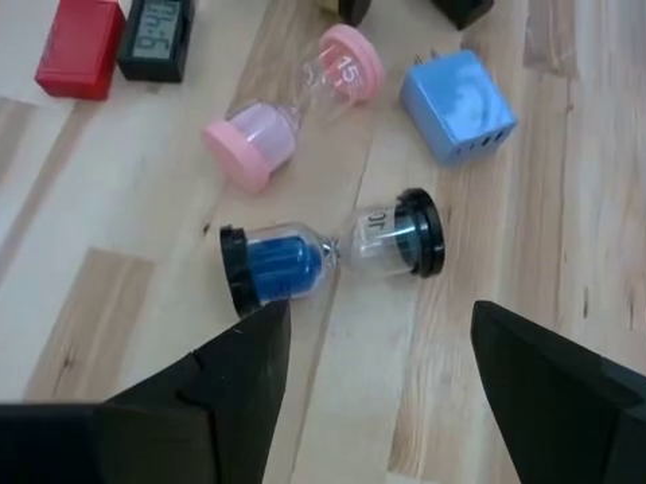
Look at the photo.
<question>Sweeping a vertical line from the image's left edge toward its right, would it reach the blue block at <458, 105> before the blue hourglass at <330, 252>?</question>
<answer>no</answer>
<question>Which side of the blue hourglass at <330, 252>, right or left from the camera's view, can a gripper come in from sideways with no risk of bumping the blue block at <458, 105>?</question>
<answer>left</answer>
